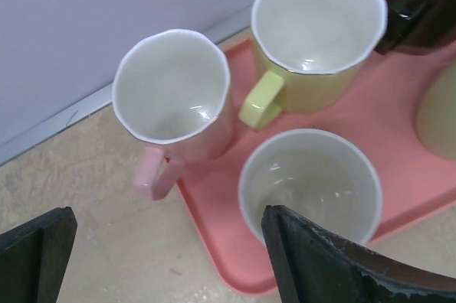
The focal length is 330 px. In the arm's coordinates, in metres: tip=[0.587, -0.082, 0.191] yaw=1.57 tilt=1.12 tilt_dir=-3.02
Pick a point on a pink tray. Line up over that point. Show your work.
Pink tray: pixel (427, 181)
Where the gripper would land: (218, 233)
Gap right in the picture ~ 0.178 m
Gap up in the picture ~ 0.041 m
Picture right, in the arm's axes = (cos(yaw), sin(yaw)) = (cos(1.57), sin(1.57)) = (0.001, 1.000)
Picture up, in the arm's axes = (-sin(yaw), cos(yaw)) = (-1.000, 0.001)
Move = gap right * picture right + gap up * picture up = 0.178 * (0.001, 1.000) + 0.041 * (-1.000, 0.001) = (-0.041, 0.178) m
New position = tip + move = (0.587, -0.082) + (-0.041, 0.178) = (0.546, 0.096) m
Length of the move = sqrt((-0.041)**2 + 0.178**2) = 0.183 m
Lined up before the move (within 0.02 m)? 0.183 >= 0.02, so no
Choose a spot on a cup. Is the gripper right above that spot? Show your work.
Cup: pixel (319, 9)
Where the gripper would land: (218, 233)
Gap right in the picture ~ 0.090 m
Gap up in the picture ~ 0.157 m
Picture right, in the arm's axes = (cos(yaw), sin(yaw)) = (cos(1.57), sin(1.57)) = (0.001, 1.000)
Picture up, in the arm's axes = (-sin(yaw), cos(yaw)) = (-1.000, 0.001)
Move = gap right * picture right + gap up * picture up = 0.090 * (0.001, 1.000) + 0.157 * (-1.000, 0.001) = (-0.157, 0.090) m
New position = tip + move = (0.587, -0.082) + (-0.157, 0.090) = (0.430, 0.008) m
Length of the move = sqrt((-0.157)**2 + 0.090**2) = 0.181 m
Lined up (within 0.02 m)? 0.181 >= 0.02, so no
